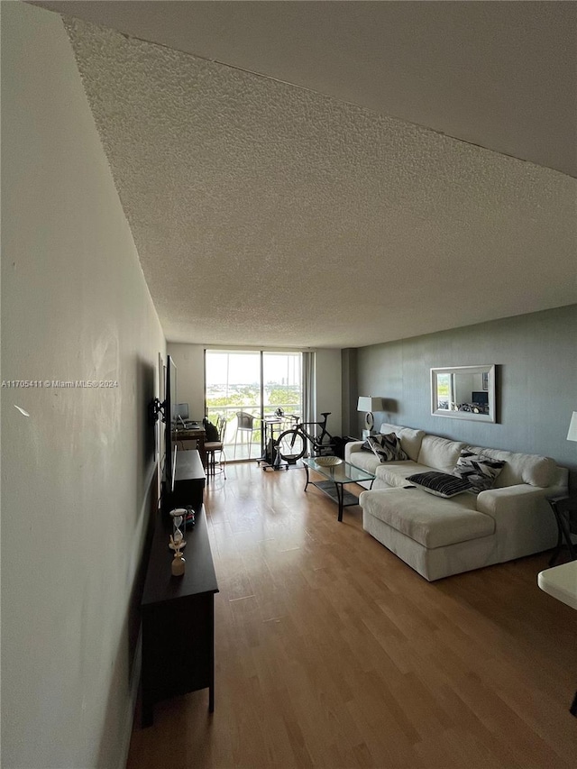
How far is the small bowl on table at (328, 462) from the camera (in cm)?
435.0
